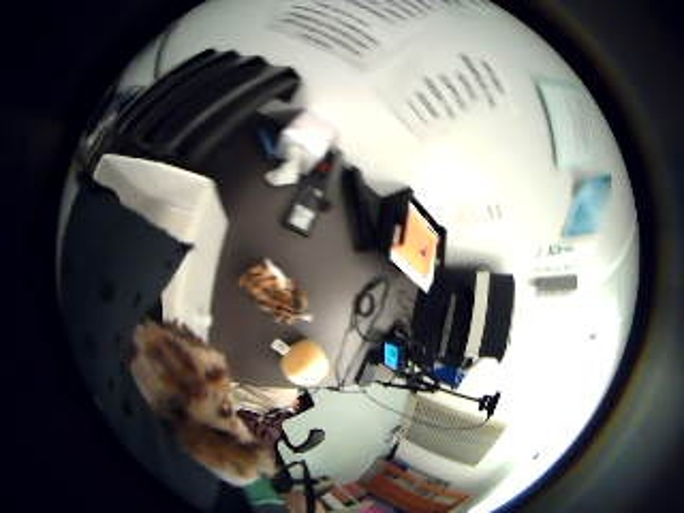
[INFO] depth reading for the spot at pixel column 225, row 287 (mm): 304
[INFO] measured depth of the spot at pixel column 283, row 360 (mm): 341
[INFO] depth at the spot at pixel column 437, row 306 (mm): 958
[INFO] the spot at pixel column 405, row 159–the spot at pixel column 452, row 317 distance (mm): 1006
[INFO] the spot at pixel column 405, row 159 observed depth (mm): 456
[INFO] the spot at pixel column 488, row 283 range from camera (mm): 748
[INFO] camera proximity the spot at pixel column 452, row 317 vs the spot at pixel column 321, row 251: spot at pixel column 321, row 251
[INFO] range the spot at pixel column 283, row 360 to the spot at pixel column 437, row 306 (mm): 991
